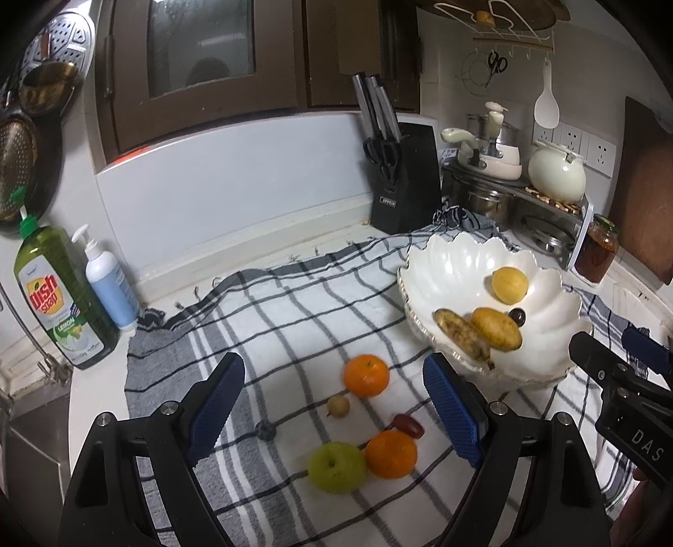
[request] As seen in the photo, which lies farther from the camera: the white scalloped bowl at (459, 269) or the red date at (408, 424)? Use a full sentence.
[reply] Of the white scalloped bowl at (459, 269) and the red date at (408, 424), the camera is farther from the white scalloped bowl.
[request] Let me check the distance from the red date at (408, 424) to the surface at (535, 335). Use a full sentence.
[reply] A straight line from the red date at (408, 424) to the surface at (535, 335) would be 23.6 cm long.
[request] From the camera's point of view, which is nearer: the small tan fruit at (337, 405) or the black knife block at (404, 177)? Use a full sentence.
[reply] Of the small tan fruit at (337, 405) and the black knife block at (404, 177), the one in front from the camera's view is the small tan fruit.
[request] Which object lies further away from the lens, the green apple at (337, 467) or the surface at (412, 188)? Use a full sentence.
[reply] Of the two, the green apple at (337, 467) and the surface at (412, 188), the farther is the surface at (412, 188).
